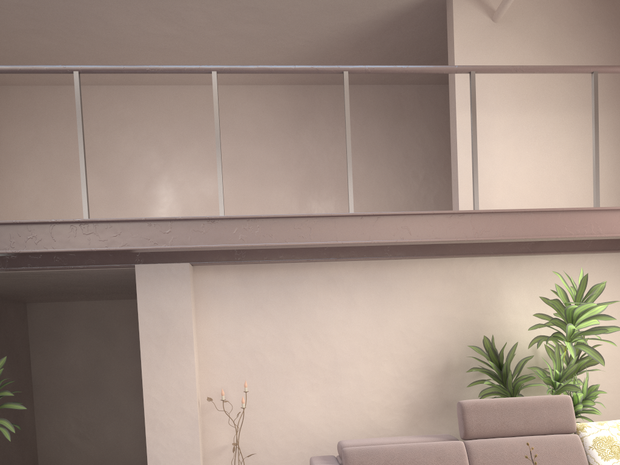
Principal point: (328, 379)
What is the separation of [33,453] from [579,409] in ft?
19.4

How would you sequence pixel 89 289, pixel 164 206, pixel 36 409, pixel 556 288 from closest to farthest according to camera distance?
pixel 556 288 < pixel 89 289 < pixel 164 206 < pixel 36 409

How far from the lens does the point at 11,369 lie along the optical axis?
19.9 ft

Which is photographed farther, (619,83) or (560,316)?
(619,83)

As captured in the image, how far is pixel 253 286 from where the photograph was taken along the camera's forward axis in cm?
437

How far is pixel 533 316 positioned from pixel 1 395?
163 inches

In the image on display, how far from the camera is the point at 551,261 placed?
4.58 metres

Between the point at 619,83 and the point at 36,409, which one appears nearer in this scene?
the point at 619,83

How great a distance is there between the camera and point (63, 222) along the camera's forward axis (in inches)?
139

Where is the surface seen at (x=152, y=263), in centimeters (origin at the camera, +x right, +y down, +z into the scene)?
(-137, -90, 427)

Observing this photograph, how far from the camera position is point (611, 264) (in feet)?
15.2

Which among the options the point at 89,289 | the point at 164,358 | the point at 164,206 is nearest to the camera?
the point at 164,358

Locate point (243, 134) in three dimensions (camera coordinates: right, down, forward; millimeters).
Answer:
(-944, -2705, 6060)

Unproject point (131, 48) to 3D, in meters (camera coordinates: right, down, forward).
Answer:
(-1.88, -3.14, 5.22)

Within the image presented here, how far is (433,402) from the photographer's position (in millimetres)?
4547

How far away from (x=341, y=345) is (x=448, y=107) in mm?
3568

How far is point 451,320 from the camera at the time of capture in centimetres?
453

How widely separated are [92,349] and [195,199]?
7.22 ft

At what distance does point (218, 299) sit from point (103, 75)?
10.5ft

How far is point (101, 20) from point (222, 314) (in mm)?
2863

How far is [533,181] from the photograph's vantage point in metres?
4.62

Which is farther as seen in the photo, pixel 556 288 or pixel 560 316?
pixel 560 316

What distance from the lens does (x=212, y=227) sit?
363 centimetres
